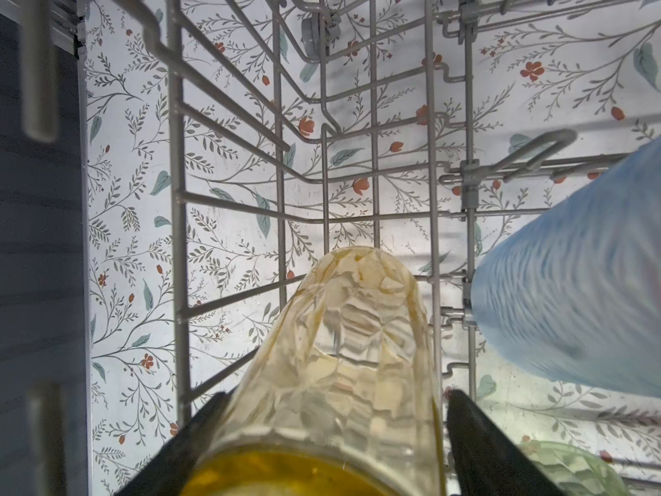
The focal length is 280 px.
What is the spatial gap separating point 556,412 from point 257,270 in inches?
10.50

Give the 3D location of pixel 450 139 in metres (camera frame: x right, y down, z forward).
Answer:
(0.097, -0.082, 0.222)

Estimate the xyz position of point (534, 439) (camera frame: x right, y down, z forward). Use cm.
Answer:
(15.4, 13.5, 20.5)

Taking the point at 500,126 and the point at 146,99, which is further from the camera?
the point at 146,99

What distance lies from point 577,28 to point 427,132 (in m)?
0.12

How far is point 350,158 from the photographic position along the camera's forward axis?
0.808 feet

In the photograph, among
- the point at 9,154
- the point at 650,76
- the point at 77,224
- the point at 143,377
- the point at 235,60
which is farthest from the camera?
the point at 77,224

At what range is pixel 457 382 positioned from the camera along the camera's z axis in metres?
0.22

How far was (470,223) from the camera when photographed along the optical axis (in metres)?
0.22

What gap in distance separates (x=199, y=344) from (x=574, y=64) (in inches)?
15.54

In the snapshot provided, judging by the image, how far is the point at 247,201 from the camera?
277 mm

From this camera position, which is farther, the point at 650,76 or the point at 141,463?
the point at 141,463

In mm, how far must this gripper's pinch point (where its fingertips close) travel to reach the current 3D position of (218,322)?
225

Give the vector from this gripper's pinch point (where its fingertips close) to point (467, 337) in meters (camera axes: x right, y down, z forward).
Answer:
(0.108, 0.016, 0.125)

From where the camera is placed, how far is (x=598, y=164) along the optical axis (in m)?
0.19

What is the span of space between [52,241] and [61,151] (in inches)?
4.56

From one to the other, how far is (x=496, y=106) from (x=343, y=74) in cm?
13.0

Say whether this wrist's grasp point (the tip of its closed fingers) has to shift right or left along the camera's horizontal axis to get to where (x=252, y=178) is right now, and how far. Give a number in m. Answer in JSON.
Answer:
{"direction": "left", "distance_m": 0.078}

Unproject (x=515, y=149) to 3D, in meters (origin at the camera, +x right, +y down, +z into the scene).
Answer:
(0.142, -0.071, 0.208)

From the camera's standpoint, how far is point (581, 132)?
0.646 ft

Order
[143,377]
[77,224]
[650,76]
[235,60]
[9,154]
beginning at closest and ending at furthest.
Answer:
[650,76] → [235,60] → [143,377] → [9,154] → [77,224]

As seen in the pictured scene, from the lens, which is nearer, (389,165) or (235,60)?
(389,165)

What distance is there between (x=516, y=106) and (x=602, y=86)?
55 millimetres

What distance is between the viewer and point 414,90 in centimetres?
23.0

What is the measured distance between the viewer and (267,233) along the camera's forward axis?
27.0 centimetres

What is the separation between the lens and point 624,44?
189mm

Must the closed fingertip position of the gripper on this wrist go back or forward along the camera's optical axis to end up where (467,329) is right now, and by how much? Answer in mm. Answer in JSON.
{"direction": "forward", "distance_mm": 121}
